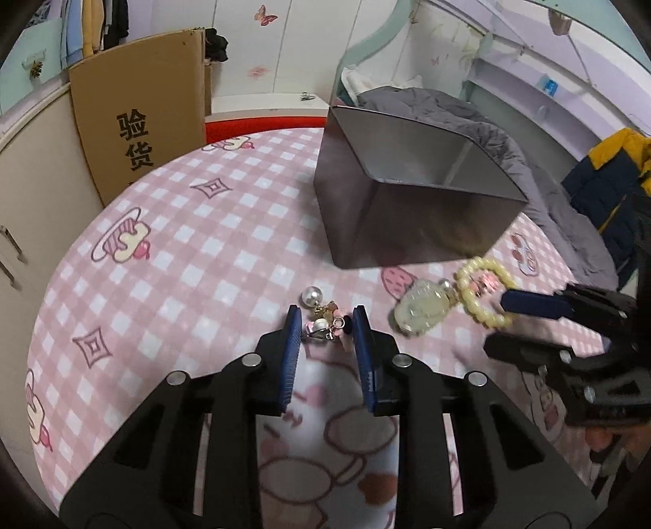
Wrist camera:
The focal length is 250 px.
> checking depth order, the point at (435,85) or the point at (143,101) nearer the camera?
the point at (143,101)
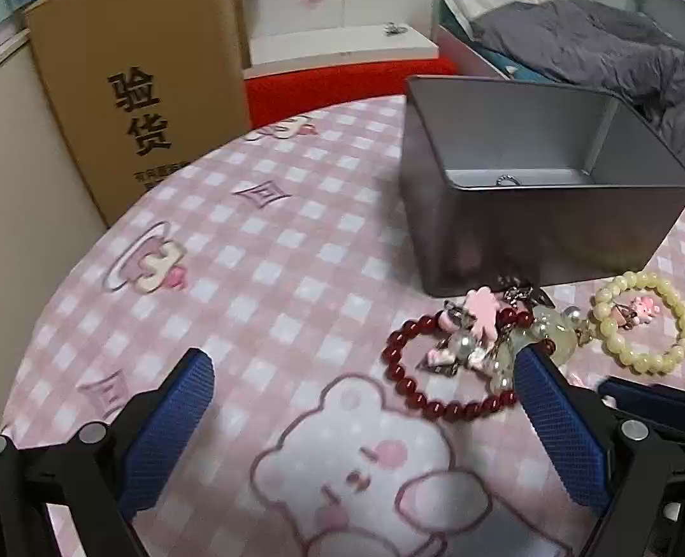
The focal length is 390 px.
> checking depth order, the point at (58,106) or the point at (283,54) nearer the camera?
the point at (58,106)
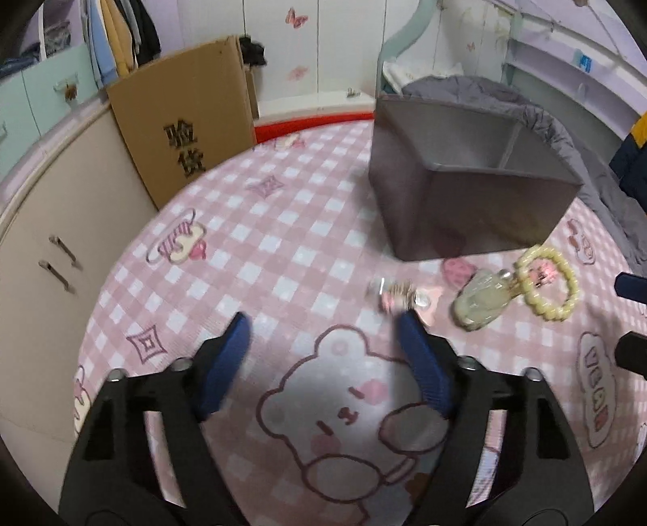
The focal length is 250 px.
> checking depth order, the point at (324,167) or the point at (439,258) nearer the camera?
the point at (439,258)
